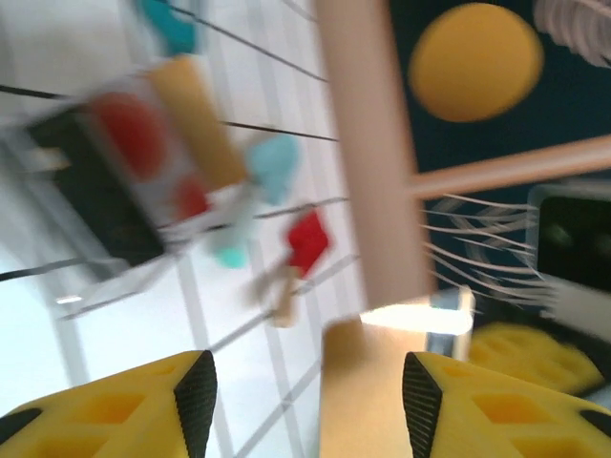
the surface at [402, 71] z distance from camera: 0.644 meters
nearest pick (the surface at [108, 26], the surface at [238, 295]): the surface at [108, 26]
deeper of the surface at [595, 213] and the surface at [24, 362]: the surface at [24, 362]
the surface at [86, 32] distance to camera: 0.253 meters
